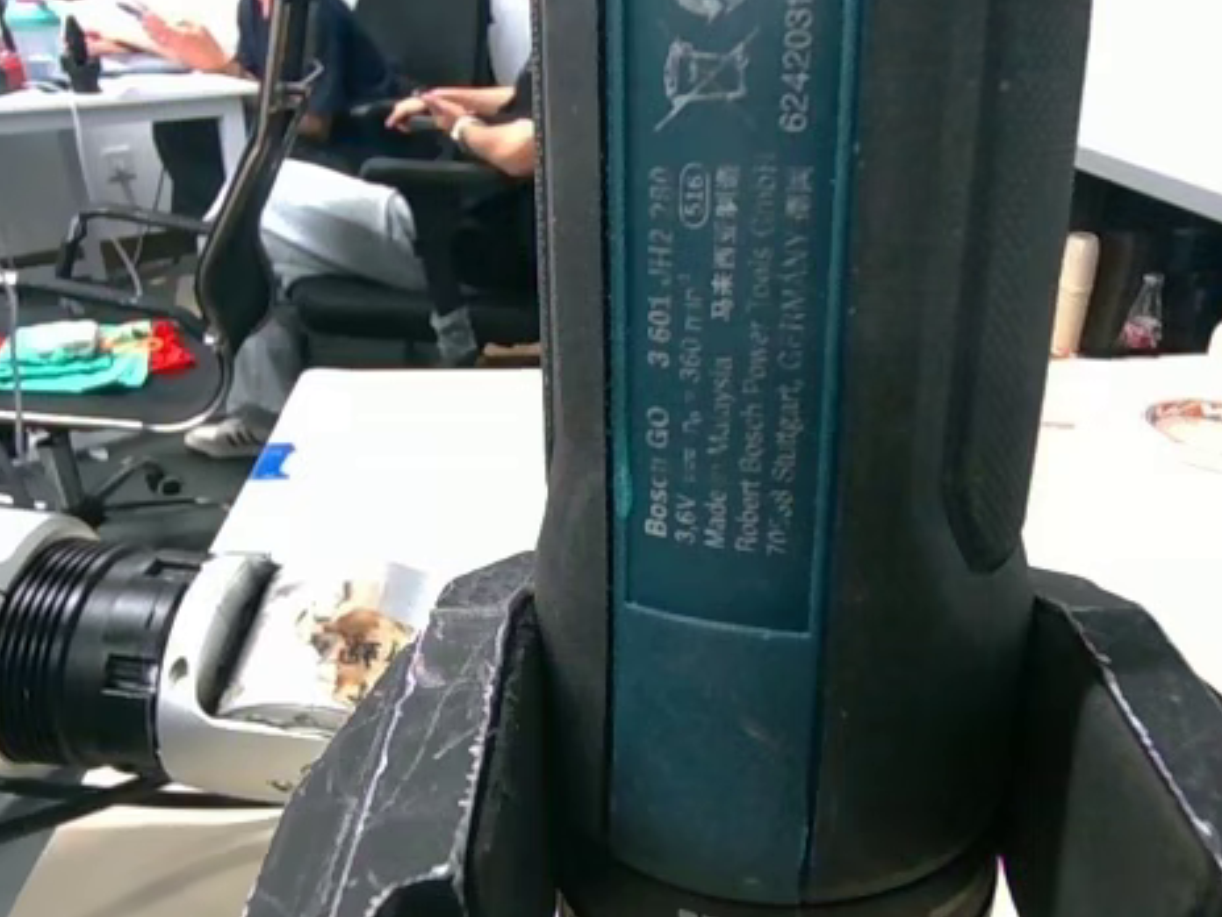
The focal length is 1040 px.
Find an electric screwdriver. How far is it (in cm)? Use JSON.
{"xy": [815, 46], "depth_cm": 5.8}
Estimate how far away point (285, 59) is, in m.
1.394
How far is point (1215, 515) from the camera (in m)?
0.535
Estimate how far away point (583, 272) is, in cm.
6.4
